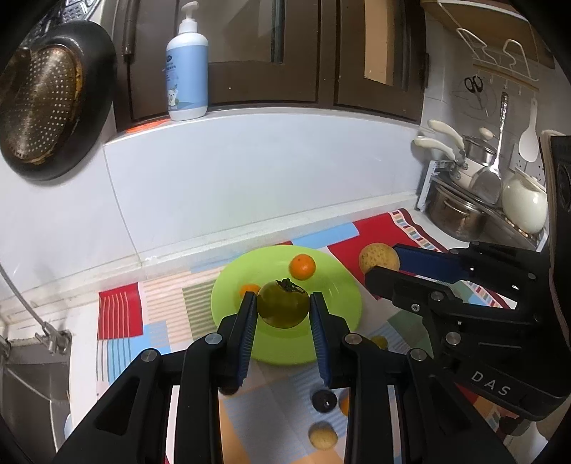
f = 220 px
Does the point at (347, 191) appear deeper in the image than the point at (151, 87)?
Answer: yes
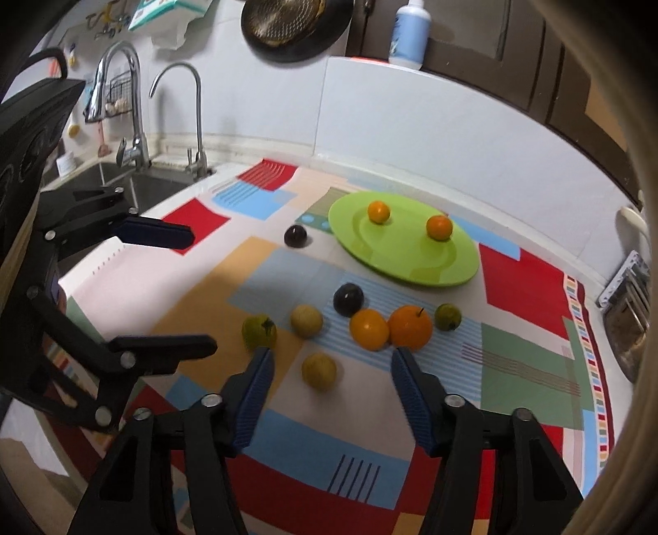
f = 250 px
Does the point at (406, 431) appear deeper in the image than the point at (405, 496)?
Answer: yes
